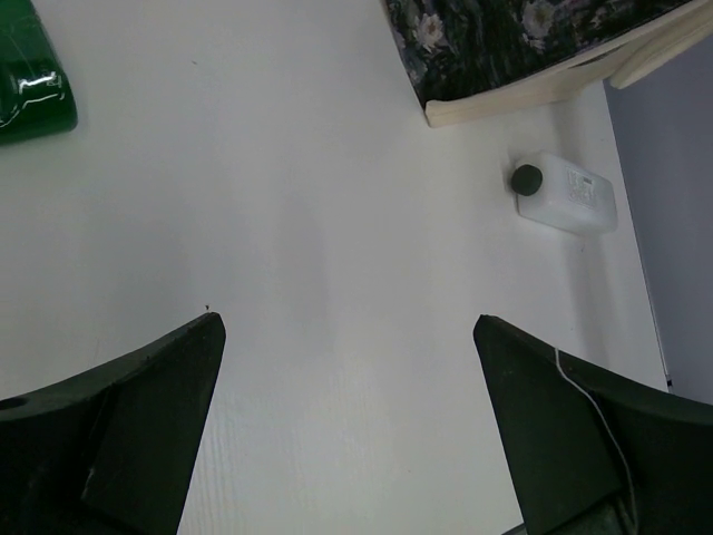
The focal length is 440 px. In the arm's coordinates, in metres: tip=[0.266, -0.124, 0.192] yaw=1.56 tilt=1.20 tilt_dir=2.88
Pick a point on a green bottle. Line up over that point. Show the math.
Green bottle: pixel (38, 106)
Going straight down, the gripper lands at: (206, 355)
Offset right in the image ≈ -0.115 m
Offset up in the image ≈ 0.127 m
Image right, in the arm's axes = (cos(yaw), sin(yaw)) = (cos(1.56), sin(1.56)) = (0.011, 1.000)
Image up, in the arm's axes = (-sin(yaw), cos(yaw)) = (-1.000, 0.011)
Move = offset right × image right + offset up × image up = -0.115 × (0.011, 1.000) + 0.127 × (-1.000, 0.011) = (-0.128, -0.114) m
Goal = tip + move = (0.266, -0.124) + (-0.128, -0.114) = (0.138, -0.238) m
Distance to move = √((-0.128)² + (-0.114)²) = 0.171 m
Lined up already (within 0.02 m)? 0.171 ≥ 0.02, so no
